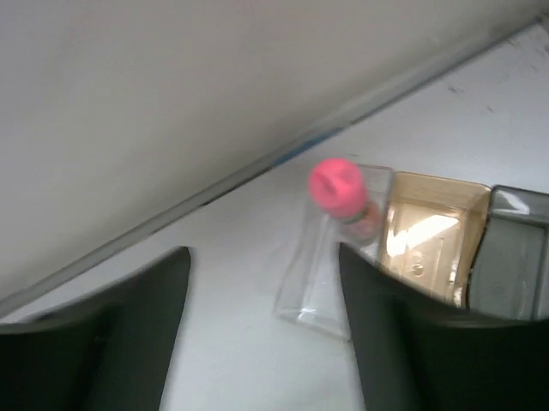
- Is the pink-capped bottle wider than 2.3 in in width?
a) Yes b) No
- b
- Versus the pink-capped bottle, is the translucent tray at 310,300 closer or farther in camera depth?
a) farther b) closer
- a
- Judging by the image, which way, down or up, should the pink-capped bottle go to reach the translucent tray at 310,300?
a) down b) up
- a
